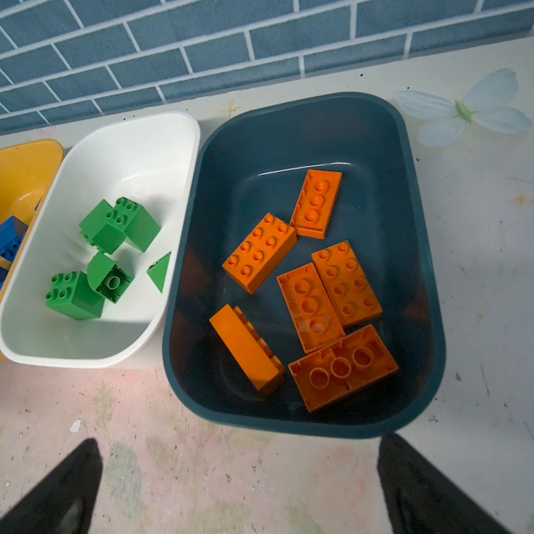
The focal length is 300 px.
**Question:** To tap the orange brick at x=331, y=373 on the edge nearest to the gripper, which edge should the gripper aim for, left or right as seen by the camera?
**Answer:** Left.

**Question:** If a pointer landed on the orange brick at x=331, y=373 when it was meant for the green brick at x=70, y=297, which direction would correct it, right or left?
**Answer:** Left.

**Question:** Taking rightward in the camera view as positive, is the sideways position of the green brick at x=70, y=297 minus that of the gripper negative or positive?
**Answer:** Negative.

